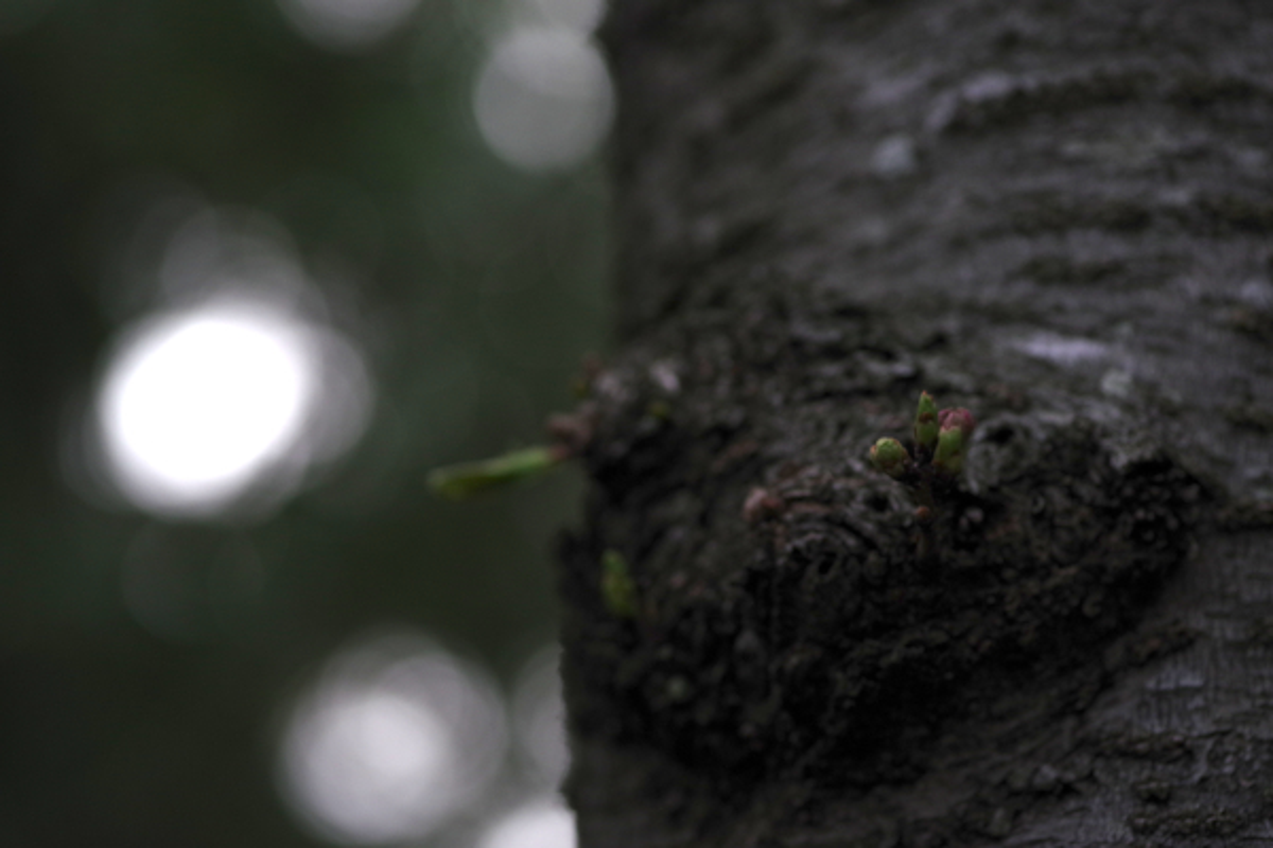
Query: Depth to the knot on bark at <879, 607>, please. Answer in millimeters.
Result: 228 mm
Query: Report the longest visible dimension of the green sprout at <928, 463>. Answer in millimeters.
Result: 26 mm
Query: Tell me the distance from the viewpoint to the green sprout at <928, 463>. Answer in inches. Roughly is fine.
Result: 8 in
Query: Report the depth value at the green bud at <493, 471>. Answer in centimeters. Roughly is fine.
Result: 29 cm
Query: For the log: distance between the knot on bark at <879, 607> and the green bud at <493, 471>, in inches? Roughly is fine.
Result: 4 in
